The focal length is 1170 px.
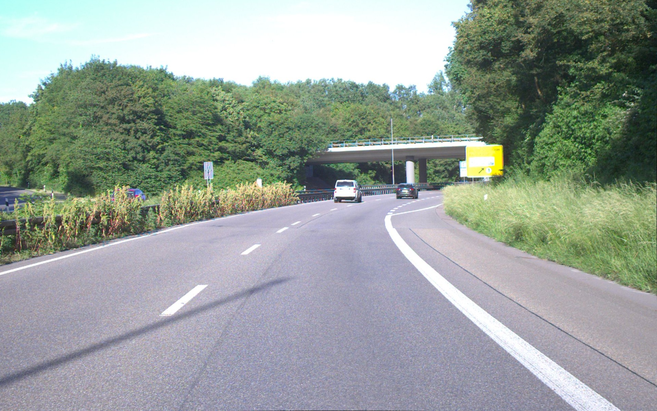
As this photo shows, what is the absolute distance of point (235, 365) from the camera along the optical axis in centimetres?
994

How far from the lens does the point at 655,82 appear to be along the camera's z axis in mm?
37463

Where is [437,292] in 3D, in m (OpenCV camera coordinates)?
(1.59, 1.29, 16.73)

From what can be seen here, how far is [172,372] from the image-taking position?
955 cm

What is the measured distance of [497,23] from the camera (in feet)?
186

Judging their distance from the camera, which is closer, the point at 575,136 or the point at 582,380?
the point at 582,380

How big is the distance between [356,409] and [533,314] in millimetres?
6188

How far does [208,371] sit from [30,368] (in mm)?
1505

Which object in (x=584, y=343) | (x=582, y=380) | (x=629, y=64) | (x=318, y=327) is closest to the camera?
(x=582, y=380)

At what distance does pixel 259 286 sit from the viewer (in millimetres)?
17480

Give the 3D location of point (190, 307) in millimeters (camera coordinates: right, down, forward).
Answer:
(-1678, 1299, 14483)

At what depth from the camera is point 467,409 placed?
318 inches

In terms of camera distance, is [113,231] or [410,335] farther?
[113,231]

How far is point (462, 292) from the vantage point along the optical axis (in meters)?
16.6

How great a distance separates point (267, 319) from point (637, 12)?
27.9 metres

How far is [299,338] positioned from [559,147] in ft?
128

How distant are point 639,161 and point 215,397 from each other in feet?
99.2

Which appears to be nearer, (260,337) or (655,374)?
(655,374)

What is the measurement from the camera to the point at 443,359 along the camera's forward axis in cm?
1039

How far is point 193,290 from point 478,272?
5730mm

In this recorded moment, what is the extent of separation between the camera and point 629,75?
127ft

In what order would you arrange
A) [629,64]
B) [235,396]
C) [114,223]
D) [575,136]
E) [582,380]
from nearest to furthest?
[235,396], [582,380], [114,223], [629,64], [575,136]

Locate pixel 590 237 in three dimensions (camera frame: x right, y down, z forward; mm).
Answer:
(4816, 658, 21384)
